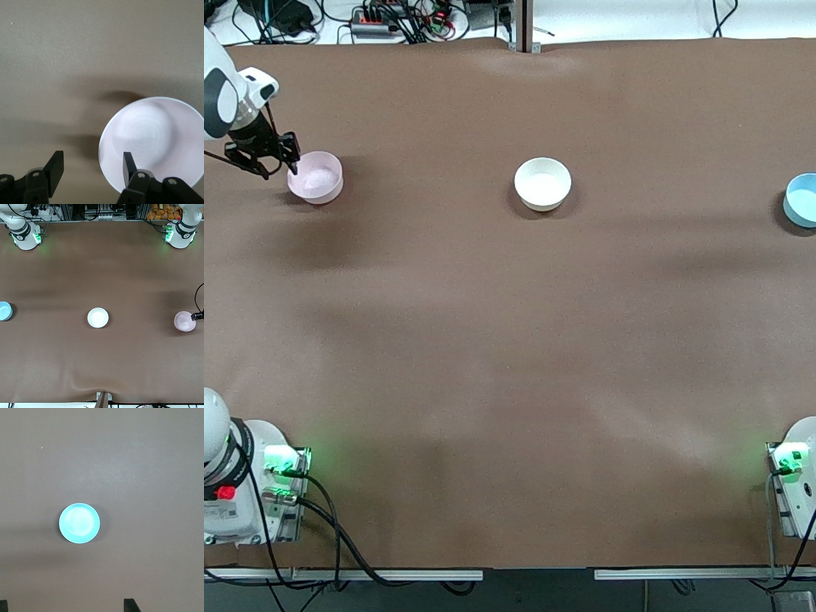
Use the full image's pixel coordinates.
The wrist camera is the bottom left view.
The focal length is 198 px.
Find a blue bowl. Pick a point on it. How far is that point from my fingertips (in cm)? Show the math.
Where the fingertips would meet: at (66, 602), depth ≈ 16.4 cm
Blue bowl: at (79, 523), depth ≈ 59.9 cm
Ahead = object depth - fingertip depth = 59.9 - 16.4 = 43.5 cm
Right of the fingertips ≈ 1.1 cm
Down from the fingertips ≈ -8.3 cm
Straight-line distance = √(ahead² + right² + down²) = √(43.5² + 1.1² + (-8.3)²) = 44.3 cm
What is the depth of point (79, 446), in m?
0.57
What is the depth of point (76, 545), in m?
0.63
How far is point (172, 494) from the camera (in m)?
0.60
